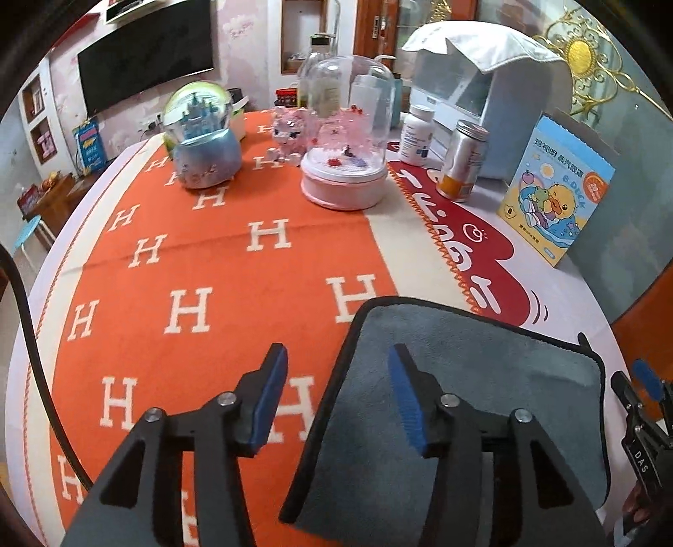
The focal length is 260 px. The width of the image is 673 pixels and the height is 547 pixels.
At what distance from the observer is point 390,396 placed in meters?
0.16

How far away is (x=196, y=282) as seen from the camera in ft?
0.73

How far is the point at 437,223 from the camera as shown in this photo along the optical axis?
0.30 meters

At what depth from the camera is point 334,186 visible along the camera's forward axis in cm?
27.1

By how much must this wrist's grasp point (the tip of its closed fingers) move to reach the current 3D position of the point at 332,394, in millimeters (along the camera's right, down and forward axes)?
(-1, 37, 29)

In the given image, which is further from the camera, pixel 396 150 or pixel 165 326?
pixel 396 150

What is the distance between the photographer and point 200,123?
0.26 metres

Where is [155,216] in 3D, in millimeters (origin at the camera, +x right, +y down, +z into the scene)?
(-242, -93, 281)

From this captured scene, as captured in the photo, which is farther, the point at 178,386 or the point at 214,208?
the point at 214,208

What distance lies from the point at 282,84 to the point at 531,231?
179.3cm

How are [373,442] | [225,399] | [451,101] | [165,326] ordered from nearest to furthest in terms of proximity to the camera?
[225,399]
[373,442]
[165,326]
[451,101]

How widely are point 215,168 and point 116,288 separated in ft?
0.66

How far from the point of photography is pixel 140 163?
39.6cm

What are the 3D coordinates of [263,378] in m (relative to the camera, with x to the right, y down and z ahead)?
(-0.027, 0.035, 0.090)

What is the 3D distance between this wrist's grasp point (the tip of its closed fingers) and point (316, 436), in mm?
62

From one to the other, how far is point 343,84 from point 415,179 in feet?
0.66

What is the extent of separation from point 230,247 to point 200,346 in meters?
0.11

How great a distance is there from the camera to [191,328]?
19.3cm

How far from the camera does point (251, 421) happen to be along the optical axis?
0.07 meters

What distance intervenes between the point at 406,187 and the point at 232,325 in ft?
0.95

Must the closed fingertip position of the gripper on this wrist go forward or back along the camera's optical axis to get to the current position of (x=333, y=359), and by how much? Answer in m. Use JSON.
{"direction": "forward", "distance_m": 0.057}

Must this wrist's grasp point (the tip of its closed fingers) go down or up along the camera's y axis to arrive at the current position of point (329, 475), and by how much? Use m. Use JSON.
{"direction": "down", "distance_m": 0.081}

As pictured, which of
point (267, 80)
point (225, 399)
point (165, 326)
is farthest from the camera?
point (267, 80)

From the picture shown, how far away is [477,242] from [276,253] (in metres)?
0.23

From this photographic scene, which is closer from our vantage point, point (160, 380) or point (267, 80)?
point (160, 380)

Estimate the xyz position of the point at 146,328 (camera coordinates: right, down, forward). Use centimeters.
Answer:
(-17.1, 3.9, 18.7)

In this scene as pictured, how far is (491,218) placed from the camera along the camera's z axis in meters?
0.32
